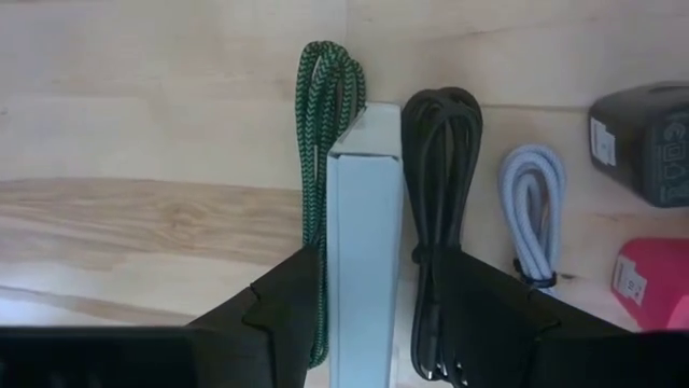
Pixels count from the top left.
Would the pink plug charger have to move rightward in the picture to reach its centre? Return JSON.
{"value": "no"}
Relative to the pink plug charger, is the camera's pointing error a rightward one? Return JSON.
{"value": "no"}
